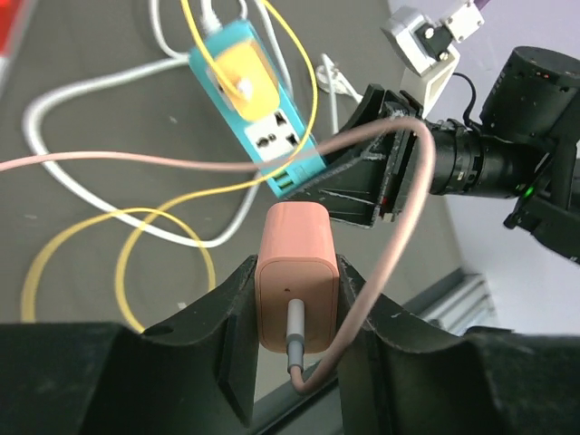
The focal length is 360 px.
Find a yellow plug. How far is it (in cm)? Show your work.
Location: (245, 63)
Opposite edges: (225, 94), (271, 69)
Apparent span = √((271 − 225)² + (94 − 69)²) = 52 px
Actual span ≈ 3.2 cm
Distance from the camera = focal length × actual span / apparent span = 360 × 3.2 / 52 = 22.2 cm
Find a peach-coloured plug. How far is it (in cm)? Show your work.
Location: (296, 267)
Opposite edges: (255, 277), (338, 277)
Apparent span = 338 − 255 = 83 px
Actual span ≈ 2.7 cm
Distance from the camera = focal length × actual span / apparent span = 360 × 2.7 / 83 = 11.7 cm
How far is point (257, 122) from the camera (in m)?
0.264
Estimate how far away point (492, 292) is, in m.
0.725
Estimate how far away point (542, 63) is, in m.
0.239
